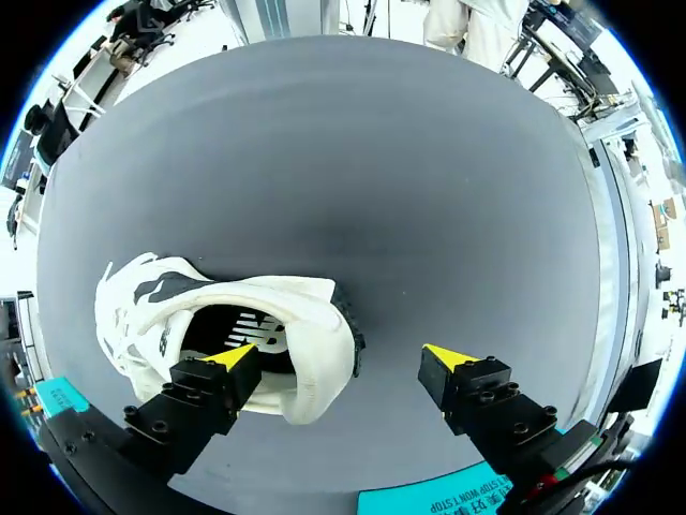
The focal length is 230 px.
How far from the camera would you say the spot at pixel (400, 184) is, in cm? Its depth is about 20.4 cm.
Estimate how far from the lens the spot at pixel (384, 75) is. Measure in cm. 21.3 cm.
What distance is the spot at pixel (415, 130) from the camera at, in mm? Around 209 mm.
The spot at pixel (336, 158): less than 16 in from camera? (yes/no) Yes
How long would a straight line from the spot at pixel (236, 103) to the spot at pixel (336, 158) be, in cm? The distance is about 15.4 cm.
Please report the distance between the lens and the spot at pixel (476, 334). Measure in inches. It's roughly 7.8 in from the lens.
